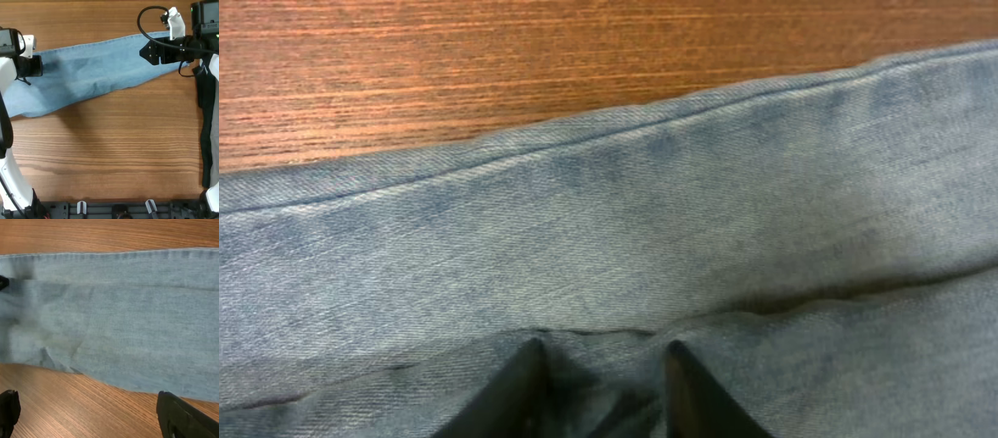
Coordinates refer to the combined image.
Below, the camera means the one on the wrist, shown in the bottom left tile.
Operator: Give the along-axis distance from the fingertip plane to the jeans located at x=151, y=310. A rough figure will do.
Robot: 19cm more.
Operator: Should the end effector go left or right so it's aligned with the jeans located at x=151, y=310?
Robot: Right for the jeans located at x=151, y=310.
